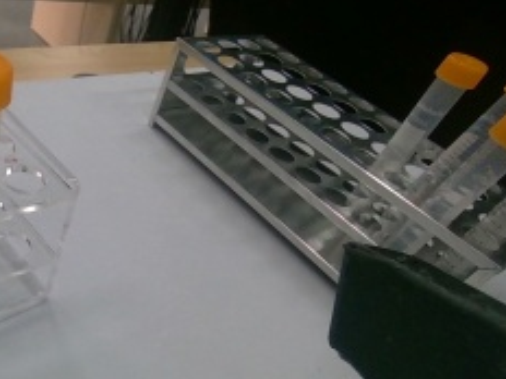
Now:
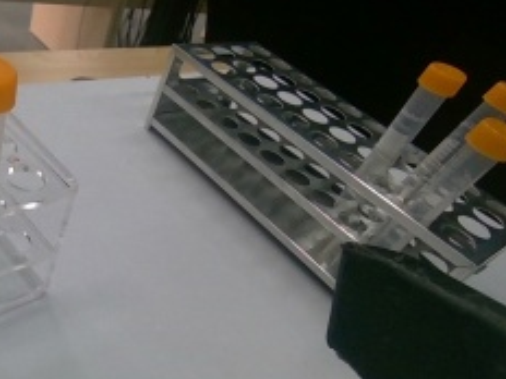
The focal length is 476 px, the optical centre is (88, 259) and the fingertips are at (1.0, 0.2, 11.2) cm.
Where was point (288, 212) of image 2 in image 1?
[298, 211]
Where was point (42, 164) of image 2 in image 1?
[41, 164]
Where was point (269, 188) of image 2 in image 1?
[278, 186]
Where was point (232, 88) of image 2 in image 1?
[238, 82]
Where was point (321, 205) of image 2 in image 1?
[333, 203]
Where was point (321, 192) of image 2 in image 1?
[333, 190]
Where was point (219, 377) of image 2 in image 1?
out of view
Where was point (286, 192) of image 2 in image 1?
[296, 190]
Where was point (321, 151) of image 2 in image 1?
[332, 146]
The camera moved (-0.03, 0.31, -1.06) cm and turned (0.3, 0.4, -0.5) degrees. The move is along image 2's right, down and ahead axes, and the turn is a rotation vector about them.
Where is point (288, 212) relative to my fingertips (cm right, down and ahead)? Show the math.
Same point in image 1: (298, 211)
Lens distortion: small
Without the rotation = (298, 211) rotated by (-0.3, -0.4, 0.5) degrees = (294, 215)
Parallax in x = 294 - 288 = 6 px, too small to triangulate
Estimated depth ≈ 32.4 cm
Right of the camera = (x - centre x) · depth / focal length = (288 - 88) · 32.4 / 476 = 13.6 cm
Down from the camera = (y - centre y) · depth / focal length = (212 - 259) · 32.4 / 476 = -3.2 cm
From the fingertips = (right, down, depth) - fingertips = (13.6, -3.2, 32.4) - (1.0, 0.2, 11.2) = (12.6, -3.4, 21.2) cm
Is that point where the fingertips would close? no
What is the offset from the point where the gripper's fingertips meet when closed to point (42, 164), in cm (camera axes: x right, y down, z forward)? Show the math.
Same point in image 1: (41, 164)
Lens distortion: small
Without the rotation = (41, 164) rotated by (-0.3, -0.4, 0.5) degrees = (39, 166)
Parallax in x = 39 - 42 = -3 px, too small to triangulate
Estimated depth ≈ 21.0 cm
Right of the camera = (x - centre x) · depth / focal length = (42 - 88) · 21.0 / 476 = -2.0 cm
Down from the camera = (y - centre y) · depth / focal length = (164 - 259) · 21.0 / 476 = -4.2 cm
From the fingertips = (right, down, depth) - fingertips = (-2.0, -4.2, 21.0) - (1.0, 0.2, 11.2) = (-3.0, -4.4, 9.8) cm
Is that point where the fingertips would close? no
